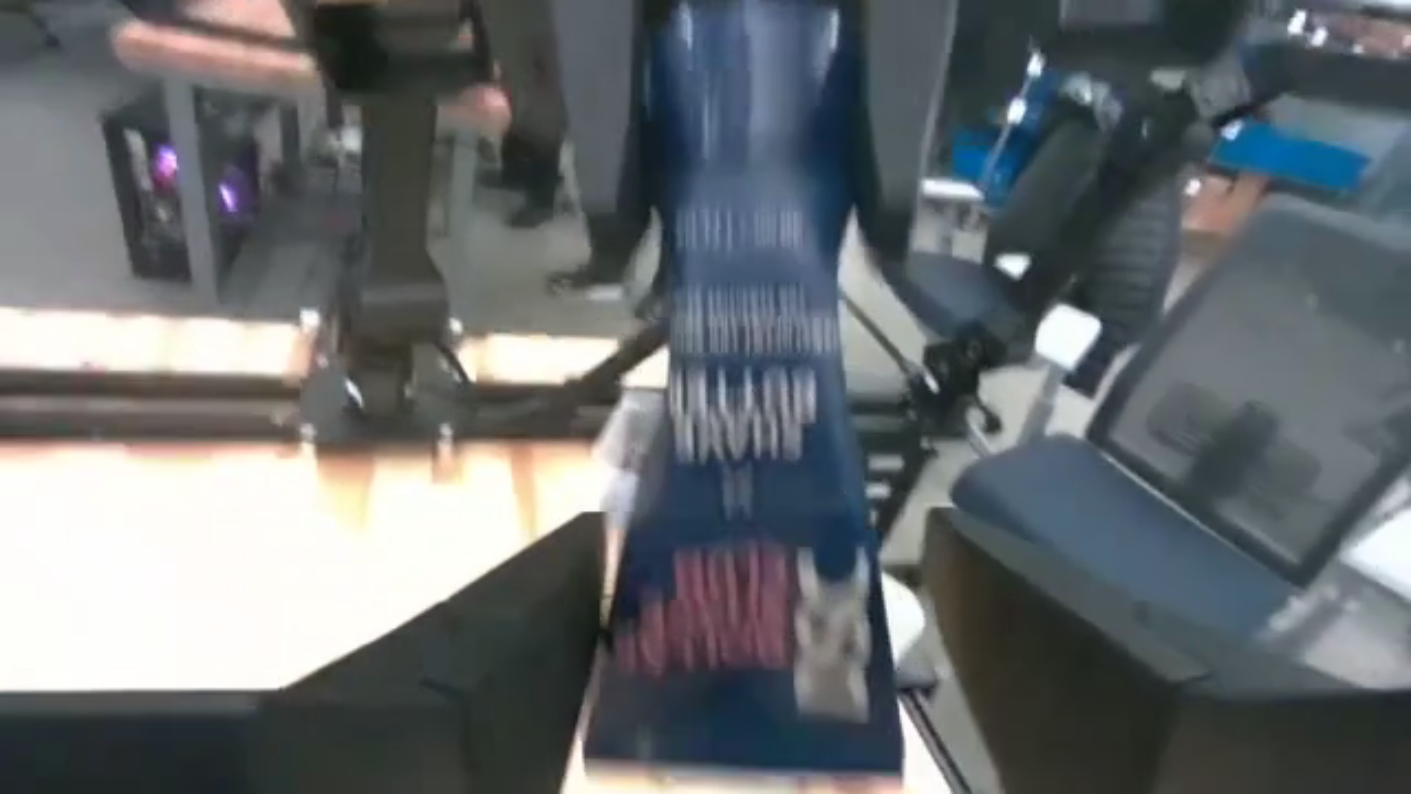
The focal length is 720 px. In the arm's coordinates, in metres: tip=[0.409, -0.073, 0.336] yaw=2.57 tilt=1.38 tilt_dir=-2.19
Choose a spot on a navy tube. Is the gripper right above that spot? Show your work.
Navy tube: pixel (750, 442)
Going straight down, the gripper lands at: (776, 528)
Error right in the image ~ -0.010 m
Error up in the image ~ -0.011 m (measured parallel to the ground, though from here the point appears above the landing spot)
Image right, in the arm's axes = (cos(yaw), sin(yaw)) = (cos(2.57), sin(2.57)) = (-0.841, 0.541)
Image up, in the arm's axes = (-sin(yaw), cos(yaw)) = (-0.541, -0.841)
Move = error right * image right + error up * image up = -0.010 * (-0.841, 0.541) + (-0.011) * (-0.541, -0.841) = (0.014, 0.004) m
Goal = tip + move = (0.409, -0.073) + (0.014, 0.004) = (0.423, -0.069) m
Distance to move = sqrt(0.014**2 + 0.004**2) = 0.015 m
Lined up (within 0.02 m)? 0.015 < 0.02, so yes
